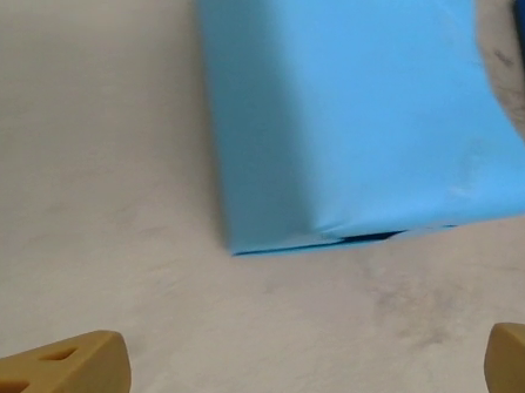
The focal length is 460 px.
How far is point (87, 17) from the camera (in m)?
0.22
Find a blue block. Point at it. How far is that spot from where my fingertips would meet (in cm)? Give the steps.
Where the fingertips would meet: at (303, 346), depth ≈ 9.4 cm
Blue block: at (363, 127), depth ≈ 19.0 cm
Forward = object depth − fingertip depth = 19.0 − 9.4 = 9.6 cm
Right of the fingertips ≈ 2.6 cm
Down from the fingertips ≈ -5.6 cm
Total distance = √(forward² + right² + down²) = √(9.6² + 2.6² + (-5.6)²) = 11.4 cm
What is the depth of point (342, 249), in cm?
26.9
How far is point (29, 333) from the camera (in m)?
0.17
